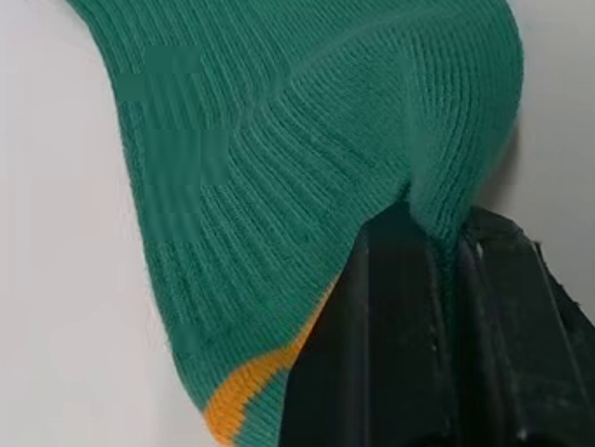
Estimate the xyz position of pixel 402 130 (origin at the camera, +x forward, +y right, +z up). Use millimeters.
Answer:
(100, 15, 14)

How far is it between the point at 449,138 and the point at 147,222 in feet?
0.221

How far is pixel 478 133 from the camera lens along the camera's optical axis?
9.2cm

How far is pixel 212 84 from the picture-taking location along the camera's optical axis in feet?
0.469

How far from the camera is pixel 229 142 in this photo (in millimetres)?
135

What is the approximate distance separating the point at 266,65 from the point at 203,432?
68 mm

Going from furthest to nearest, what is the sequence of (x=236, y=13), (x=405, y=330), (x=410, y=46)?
(x=236, y=13), (x=410, y=46), (x=405, y=330)

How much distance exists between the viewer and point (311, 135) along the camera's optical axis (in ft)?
0.380

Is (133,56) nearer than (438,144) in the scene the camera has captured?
No

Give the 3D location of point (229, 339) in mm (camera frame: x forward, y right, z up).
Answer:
(106, -10, -17)

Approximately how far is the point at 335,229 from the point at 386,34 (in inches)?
1.28

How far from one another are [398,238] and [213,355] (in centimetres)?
4.1

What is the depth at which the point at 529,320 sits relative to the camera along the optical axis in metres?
0.067

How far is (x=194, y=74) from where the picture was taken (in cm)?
14.8

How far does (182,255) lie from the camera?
0.123m

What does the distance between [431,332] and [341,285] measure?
1.2 centimetres

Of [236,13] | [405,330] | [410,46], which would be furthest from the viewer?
[236,13]

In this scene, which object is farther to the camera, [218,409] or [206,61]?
[206,61]

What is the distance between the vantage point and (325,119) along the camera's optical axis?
0.375 feet

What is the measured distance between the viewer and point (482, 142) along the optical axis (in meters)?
0.092

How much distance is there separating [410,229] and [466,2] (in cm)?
5.1

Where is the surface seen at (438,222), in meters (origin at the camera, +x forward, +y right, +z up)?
(0.083, 0.017, 0.000)

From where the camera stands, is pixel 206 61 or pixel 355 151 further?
pixel 206 61
